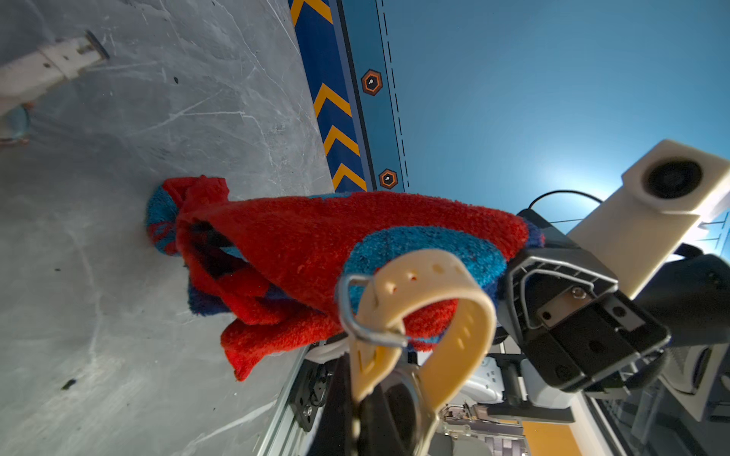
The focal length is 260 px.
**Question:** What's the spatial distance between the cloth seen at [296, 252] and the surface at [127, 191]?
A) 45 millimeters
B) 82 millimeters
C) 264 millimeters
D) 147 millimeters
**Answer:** D

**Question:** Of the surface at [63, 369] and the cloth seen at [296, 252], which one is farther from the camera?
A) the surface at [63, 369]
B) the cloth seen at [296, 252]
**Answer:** A

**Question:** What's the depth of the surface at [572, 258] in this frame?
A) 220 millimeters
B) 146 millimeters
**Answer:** B

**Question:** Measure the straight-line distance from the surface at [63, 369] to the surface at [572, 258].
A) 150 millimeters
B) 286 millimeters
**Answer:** B

